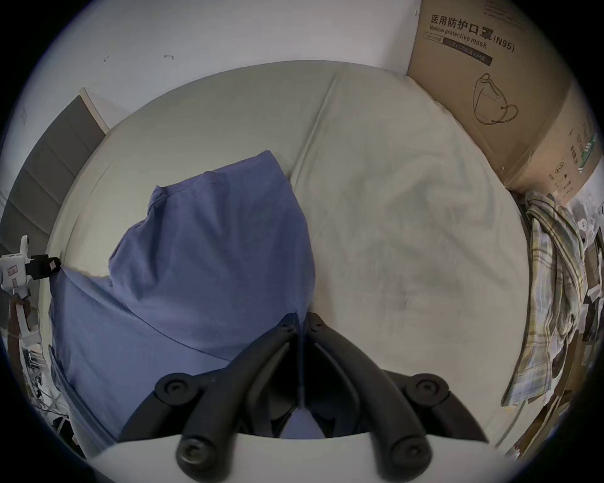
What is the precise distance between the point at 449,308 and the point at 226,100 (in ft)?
1.542

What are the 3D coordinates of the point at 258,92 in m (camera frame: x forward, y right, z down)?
(0.267, -0.086, -0.297)

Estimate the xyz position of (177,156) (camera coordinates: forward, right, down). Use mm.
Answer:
(197, -177, -122)

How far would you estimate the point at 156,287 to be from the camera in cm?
13.1

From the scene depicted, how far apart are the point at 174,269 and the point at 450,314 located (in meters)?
0.251

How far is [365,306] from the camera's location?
0.119 m

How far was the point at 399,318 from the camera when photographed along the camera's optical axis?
0.115 metres

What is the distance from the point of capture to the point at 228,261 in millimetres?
142

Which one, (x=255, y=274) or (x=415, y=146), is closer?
(x=255, y=274)

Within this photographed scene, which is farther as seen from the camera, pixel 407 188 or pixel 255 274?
pixel 407 188

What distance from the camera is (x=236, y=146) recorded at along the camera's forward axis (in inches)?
7.55

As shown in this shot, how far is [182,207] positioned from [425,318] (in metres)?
0.249

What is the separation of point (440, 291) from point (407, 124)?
9.99 inches

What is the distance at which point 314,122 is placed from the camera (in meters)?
0.208

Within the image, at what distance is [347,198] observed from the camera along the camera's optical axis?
15.5 centimetres

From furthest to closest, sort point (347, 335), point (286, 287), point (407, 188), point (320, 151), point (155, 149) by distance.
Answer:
point (155, 149) → point (320, 151) → point (407, 188) → point (286, 287) → point (347, 335)

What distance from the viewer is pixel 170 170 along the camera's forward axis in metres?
0.186

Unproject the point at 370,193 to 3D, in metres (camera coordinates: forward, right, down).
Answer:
(0.157, 0.065, -0.046)

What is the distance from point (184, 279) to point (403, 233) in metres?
0.199

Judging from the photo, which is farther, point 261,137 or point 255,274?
point 261,137

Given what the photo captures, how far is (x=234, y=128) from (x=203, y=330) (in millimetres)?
254

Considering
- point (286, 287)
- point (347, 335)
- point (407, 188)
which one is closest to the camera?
point (347, 335)

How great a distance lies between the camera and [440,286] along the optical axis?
0.121 m
